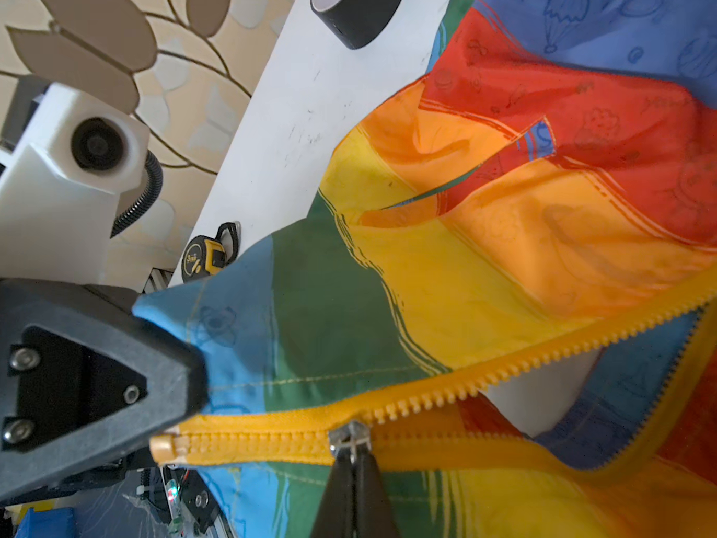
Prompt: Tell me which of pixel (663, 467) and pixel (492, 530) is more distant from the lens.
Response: Pixel (663, 467).

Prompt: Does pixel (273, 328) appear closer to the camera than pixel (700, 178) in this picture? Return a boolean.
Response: True

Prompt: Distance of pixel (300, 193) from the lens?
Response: 0.379 m.

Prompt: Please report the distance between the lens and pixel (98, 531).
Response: 0.492 m.

